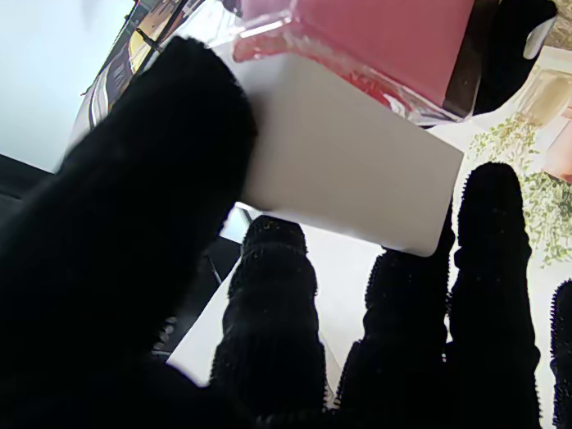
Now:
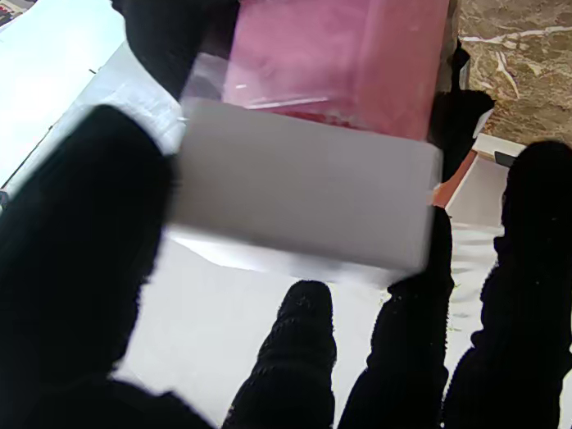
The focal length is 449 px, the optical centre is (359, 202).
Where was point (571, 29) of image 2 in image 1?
out of view
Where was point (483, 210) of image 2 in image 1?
out of view
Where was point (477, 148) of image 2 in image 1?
out of view
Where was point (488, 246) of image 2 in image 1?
out of view
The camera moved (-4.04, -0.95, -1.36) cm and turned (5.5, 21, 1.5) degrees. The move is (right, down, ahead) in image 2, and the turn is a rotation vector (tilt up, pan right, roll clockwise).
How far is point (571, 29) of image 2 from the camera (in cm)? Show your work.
Same point in image 1: out of view, so can't triangulate
Depth ≈ 35.8 cm
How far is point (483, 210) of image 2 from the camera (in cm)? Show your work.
Same point in image 1: out of view, so can't triangulate
Depth ≈ 67.4 cm
